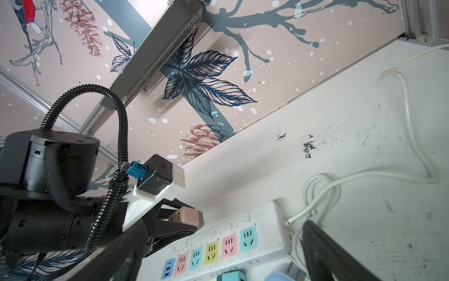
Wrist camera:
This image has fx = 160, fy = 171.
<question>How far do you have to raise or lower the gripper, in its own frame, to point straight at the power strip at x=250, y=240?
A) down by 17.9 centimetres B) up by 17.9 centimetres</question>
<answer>A</answer>
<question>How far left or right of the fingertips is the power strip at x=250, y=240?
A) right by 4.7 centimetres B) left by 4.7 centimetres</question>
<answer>A</answer>
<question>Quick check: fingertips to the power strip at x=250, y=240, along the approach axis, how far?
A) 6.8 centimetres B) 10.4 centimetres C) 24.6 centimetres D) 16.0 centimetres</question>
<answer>B</answer>
